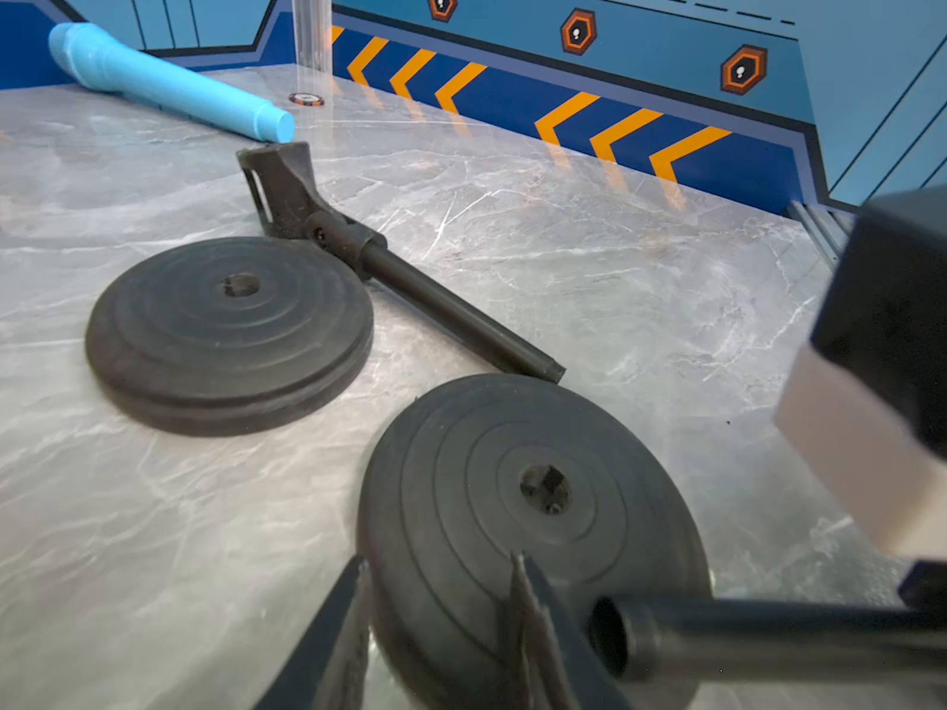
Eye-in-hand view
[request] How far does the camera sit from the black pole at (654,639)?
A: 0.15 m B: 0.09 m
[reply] B
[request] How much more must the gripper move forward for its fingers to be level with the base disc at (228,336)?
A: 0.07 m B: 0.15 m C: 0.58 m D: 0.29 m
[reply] A
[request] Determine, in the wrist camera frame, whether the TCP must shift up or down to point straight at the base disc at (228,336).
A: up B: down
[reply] A
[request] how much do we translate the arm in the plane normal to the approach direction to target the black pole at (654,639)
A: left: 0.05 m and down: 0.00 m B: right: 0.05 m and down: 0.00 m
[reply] B
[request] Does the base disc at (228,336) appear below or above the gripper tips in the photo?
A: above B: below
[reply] A
